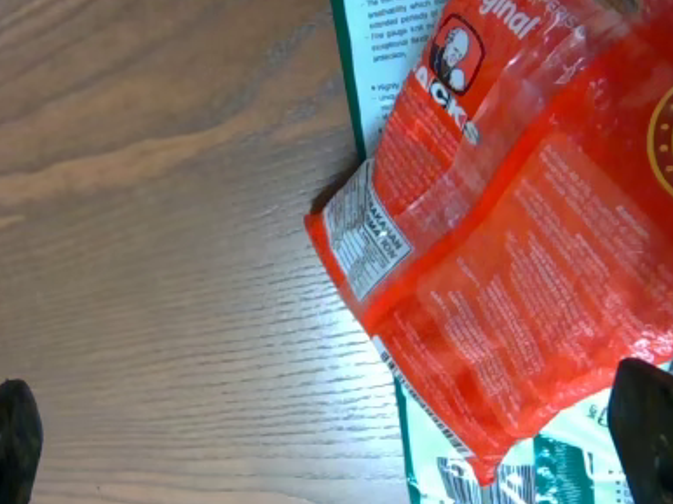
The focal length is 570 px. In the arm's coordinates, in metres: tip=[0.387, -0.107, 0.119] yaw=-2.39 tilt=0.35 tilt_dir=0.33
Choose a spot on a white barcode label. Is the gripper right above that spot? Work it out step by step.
White barcode label: at (368, 241)
Where the gripper would land: (389, 269)
Gap right in the image ≈ -0.008 m
Gap up in the image ≈ 0.005 m
Image right, in the arm's axes = (cos(yaw), sin(yaw)) = (cos(-2.39), sin(-2.39)) = (-0.731, -0.683)
Image up, in the arm's axes = (-sin(yaw), cos(yaw)) = (0.683, -0.731)
Move = gap right × image right + gap up × image up = -0.008 × (-0.731, -0.683) + 0.005 × (0.683, -0.731) = (0.009, 0.002) m
New position = tip + move = (0.387, -0.107) + (0.009, 0.002) = (0.396, -0.105) m
Length of the move = √(0.009² + 0.002²) = 0.009 m
Lined up (within 0.02 m)? 0.009 < 0.02, so yes
